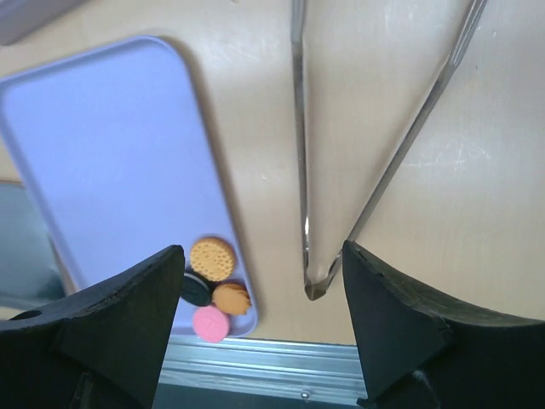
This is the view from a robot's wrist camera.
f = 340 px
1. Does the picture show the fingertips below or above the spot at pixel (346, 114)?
In the picture, the fingertips are below the spot at pixel (346, 114).
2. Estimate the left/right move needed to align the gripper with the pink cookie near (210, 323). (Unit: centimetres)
For the pink cookie near (210, 323): 6.4 cm left.
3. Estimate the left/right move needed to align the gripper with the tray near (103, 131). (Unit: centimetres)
For the tray near (103, 131): 15.6 cm left.
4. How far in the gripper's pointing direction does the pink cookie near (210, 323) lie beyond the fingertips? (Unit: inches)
2.3 in ahead.
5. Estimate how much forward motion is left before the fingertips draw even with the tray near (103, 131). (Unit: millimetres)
Still 178 mm.
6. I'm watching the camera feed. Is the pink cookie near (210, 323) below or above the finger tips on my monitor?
In the camera image, the pink cookie near (210, 323) is below the finger tips.
